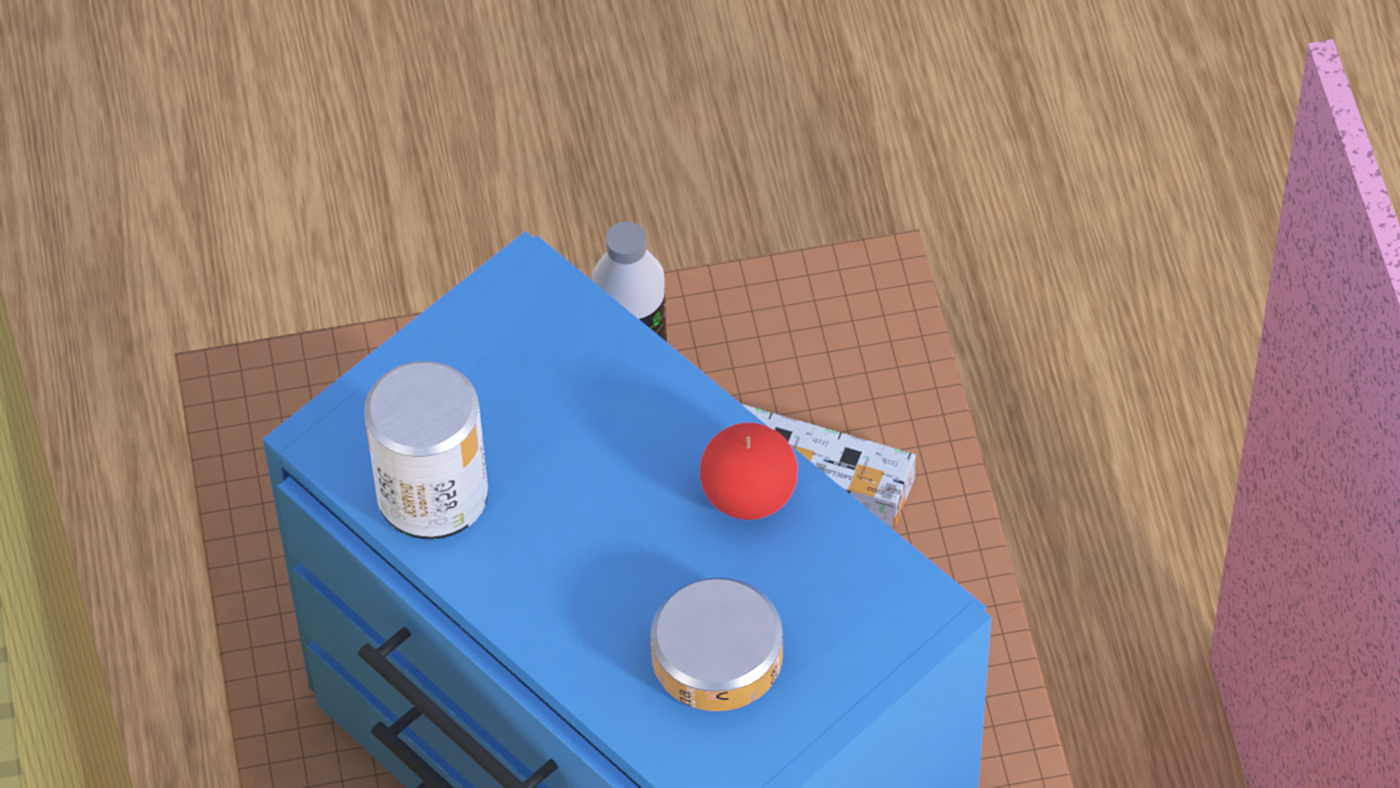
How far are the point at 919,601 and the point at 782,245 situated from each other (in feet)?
5.198

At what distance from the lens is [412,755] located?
9.568 feet

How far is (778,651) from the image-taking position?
2.734m

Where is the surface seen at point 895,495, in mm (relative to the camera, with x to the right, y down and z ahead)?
(147, 76, 3190)

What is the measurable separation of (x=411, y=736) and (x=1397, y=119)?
1.777 meters

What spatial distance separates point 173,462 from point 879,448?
3.919ft

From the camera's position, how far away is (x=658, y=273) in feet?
10.488

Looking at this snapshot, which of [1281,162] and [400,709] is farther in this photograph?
[1281,162]

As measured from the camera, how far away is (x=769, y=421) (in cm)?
322.9

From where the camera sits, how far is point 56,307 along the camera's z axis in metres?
4.319

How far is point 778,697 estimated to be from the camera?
9.024 ft

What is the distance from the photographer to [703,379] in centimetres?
289.1

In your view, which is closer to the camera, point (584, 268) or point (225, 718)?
point (225, 718)

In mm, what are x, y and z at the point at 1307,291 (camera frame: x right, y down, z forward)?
(490, -83, 3426)

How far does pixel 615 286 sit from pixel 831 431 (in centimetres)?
20.0

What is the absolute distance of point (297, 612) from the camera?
305.3 cm

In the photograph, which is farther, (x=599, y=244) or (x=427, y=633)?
(x=599, y=244)
